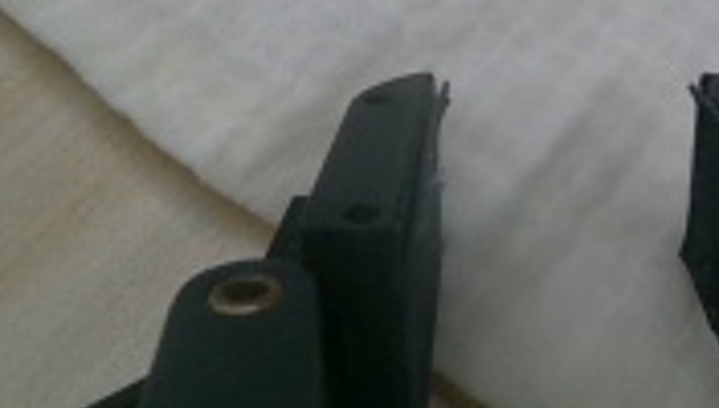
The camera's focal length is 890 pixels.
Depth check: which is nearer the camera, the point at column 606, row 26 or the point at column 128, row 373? the point at column 128, row 373
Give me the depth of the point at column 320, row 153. around 123 mm
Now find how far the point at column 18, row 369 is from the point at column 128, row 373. around 12 mm
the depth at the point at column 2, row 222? around 119 mm
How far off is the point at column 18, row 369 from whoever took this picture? around 112 mm
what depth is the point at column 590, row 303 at around 115 mm
